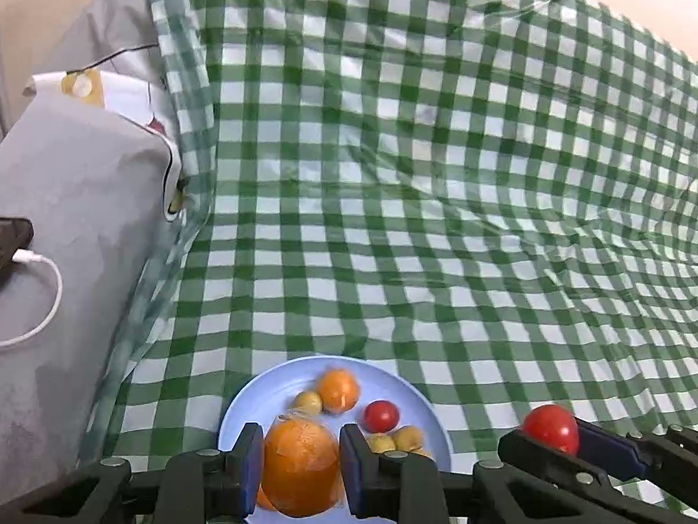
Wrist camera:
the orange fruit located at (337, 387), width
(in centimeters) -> 3.4 cm
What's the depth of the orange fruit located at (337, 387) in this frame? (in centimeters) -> 37.9 cm
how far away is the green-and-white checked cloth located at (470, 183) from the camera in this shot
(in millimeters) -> 646 mm
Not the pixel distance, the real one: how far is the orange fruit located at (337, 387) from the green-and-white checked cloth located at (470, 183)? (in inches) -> 18.0 in
